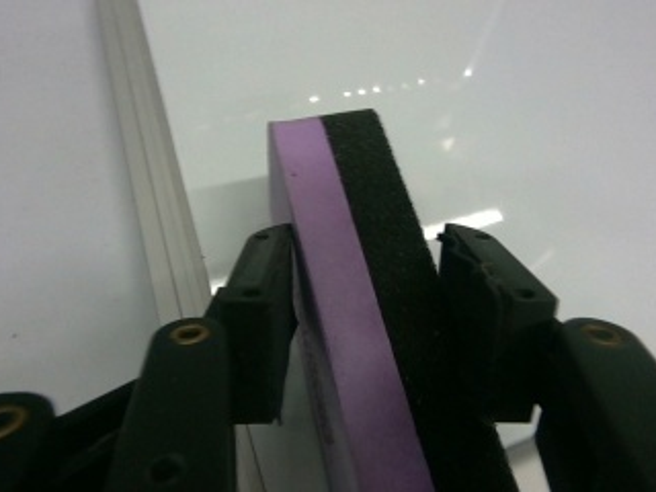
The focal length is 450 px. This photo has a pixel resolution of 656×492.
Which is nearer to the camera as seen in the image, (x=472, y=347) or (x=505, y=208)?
(x=472, y=347)

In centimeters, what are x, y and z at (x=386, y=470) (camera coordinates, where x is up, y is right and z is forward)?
(-3.7, 1.0, 7.4)

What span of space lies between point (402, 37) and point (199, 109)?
9.9 cm

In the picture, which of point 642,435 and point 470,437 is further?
point 470,437

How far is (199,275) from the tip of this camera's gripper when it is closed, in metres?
0.06

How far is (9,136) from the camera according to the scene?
172 millimetres

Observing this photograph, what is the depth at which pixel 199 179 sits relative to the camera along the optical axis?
16.3 centimetres

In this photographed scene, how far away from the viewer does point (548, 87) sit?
7.81 inches

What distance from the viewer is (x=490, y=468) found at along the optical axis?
0.245ft

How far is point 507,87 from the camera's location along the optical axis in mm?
196

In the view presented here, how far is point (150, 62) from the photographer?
186 millimetres

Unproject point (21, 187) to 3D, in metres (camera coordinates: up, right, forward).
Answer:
(0.022, -0.113, 0.162)

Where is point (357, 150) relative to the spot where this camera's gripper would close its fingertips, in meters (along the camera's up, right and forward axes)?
(0.032, -0.001, 0.001)

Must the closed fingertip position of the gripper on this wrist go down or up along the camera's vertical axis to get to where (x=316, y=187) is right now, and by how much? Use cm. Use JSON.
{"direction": "up", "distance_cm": 2.1}

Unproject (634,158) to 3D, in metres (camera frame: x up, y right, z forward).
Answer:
(0.036, 0.128, 0.184)

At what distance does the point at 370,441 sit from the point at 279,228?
0.05 m

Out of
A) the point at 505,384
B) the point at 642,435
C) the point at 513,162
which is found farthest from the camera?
the point at 513,162

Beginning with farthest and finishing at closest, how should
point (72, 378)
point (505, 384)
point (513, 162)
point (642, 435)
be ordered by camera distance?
point (513, 162) > point (72, 378) > point (505, 384) > point (642, 435)

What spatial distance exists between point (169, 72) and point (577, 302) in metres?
0.18

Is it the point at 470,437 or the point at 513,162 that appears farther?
the point at 513,162

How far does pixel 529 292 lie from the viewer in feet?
0.24

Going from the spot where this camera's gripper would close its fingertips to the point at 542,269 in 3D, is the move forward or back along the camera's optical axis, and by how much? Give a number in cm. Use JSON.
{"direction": "forward", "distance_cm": 4.5}

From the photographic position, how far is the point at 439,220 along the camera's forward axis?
164 millimetres

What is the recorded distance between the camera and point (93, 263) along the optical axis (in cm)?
15.1

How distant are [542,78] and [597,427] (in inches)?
7.35

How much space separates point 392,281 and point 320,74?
0.13m

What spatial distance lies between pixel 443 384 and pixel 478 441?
0.036 ft
